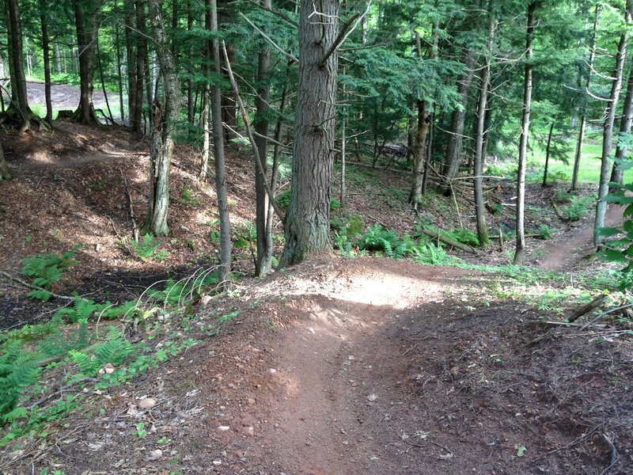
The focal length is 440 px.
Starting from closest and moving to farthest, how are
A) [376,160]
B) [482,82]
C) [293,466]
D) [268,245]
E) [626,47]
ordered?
[293,466], [268,245], [626,47], [482,82], [376,160]

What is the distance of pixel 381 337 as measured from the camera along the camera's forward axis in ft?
20.0

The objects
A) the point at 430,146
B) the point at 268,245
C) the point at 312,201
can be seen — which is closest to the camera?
the point at 312,201

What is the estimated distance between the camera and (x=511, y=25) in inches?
571

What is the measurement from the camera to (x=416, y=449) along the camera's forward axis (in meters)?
3.86

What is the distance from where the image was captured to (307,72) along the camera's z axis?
8.04m

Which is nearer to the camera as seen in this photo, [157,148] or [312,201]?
[312,201]

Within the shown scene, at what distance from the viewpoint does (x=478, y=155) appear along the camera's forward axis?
619 inches

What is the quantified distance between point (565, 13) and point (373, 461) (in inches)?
584

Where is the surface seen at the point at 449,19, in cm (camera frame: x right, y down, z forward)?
(492, -810, 1631)

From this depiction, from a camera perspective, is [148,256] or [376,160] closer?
[148,256]

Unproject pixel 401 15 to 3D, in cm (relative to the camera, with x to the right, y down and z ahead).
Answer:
(321, -839, 1659)

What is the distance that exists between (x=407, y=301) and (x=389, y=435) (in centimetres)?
333

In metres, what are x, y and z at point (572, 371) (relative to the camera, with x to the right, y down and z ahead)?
(2.29, 1.20, 3.94)

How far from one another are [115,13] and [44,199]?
21.3 feet

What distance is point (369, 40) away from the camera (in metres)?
17.4

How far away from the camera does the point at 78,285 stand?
39.4 ft

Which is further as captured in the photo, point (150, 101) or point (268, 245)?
point (150, 101)

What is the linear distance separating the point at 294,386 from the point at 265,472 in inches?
52.3

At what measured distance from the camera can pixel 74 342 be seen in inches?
260

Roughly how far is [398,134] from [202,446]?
20105mm

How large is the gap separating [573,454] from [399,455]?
135 centimetres

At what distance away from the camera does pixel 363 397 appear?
4762 mm
